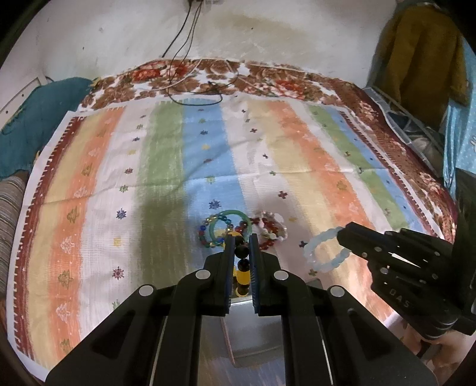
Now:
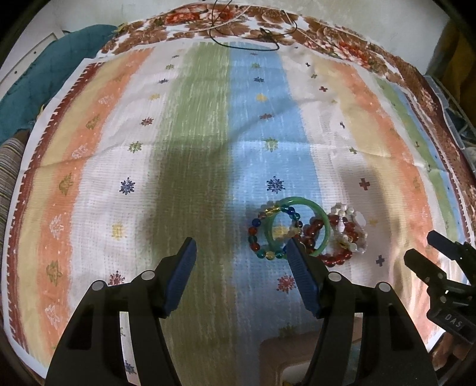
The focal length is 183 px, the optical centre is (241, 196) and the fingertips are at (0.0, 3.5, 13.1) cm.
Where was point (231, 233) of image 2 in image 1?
[188, 235]
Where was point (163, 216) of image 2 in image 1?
[147, 230]
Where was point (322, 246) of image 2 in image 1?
[248, 238]
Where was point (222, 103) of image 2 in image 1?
[178, 154]
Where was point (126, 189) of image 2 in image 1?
[120, 215]
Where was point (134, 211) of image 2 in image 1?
[127, 228]
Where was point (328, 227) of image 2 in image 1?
[250, 225]
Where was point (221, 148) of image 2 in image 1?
[179, 186]
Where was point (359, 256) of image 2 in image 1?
[280, 242]
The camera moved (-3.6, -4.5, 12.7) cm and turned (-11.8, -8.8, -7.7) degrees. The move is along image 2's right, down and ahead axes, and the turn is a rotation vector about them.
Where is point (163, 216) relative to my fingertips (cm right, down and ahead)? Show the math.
Match in image 1: (147, 230)
Lens distortion: noticeable, but triangulation still works here
With the camera's turn undone = (147, 230) rotated by (11.8, 8.8, 7.7) degrees = (180, 181)
Disparity in y = 181 - 216 = -35 px
Pixels from centre = 181 - 196 = -15 px
Depth = (focal length * move down - pixels from centre * move ahead) / disparity = (183 * (-4.5) - (-15) * 12.7) / (-35) = (-823.5 - (-190.5)) / (-35) = -633 / (-35) = 18.1 cm
Right of the camera: about -8.2 cm
Down from the camera: about 2.2 cm
From the fingertips = (right, down, depth) - fingertips = (-8.2, 2.2, 18.1) - (0.0, 3.5, 13.1) = (-8.2, -1.3, 5.0) cm
Between the fingers? no
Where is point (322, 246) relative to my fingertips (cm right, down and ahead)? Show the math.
Match in image 1: (248, 238)
Lens distortion: too large to triangulate
Estimated depth: about 18.0 cm
Right of the camera: about 8.8 cm
Down from the camera: about 5.5 cm
From the fingertips = (right, down, depth) - fingertips = (8.8, 5.5, 18.0) - (0.0, 3.5, 13.1) = (8.8, 2.0, 4.9) cm
Between the fingers? no
